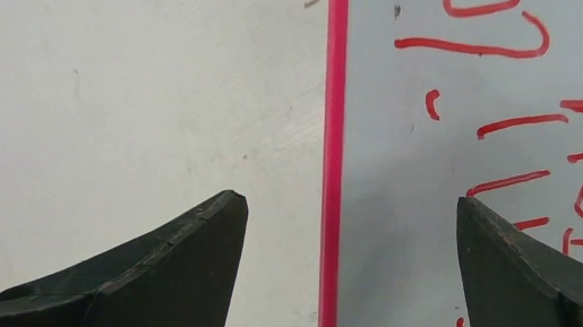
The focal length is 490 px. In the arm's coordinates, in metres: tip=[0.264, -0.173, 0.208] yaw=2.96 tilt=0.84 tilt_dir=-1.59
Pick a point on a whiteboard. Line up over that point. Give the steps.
Whiteboard: pixel (568, 8)
Going straight down, the gripper lands at: (362, 194)
Error right in the picture ≈ 0.078 m
Error up in the picture ≈ 0.073 m
Picture right, in the arm's axes = (cos(yaw), sin(yaw)) = (cos(2.96), sin(2.96)) = (-0.984, 0.181)
Picture up, in the arm's axes = (-sin(yaw), cos(yaw)) = (-0.181, -0.984)
Move = error right × picture right + error up × picture up = 0.078 × (-0.984, 0.181) + 0.073 × (-0.181, -0.984) = (-0.090, -0.058) m
Goal = tip + move = (0.264, -0.173) + (-0.090, -0.058) = (0.174, -0.231) m
Length of the move = √((-0.090)² + (-0.058)²) = 0.107 m
Lined up before the move (within 0.02 m)? 0.107 ≥ 0.02, so no
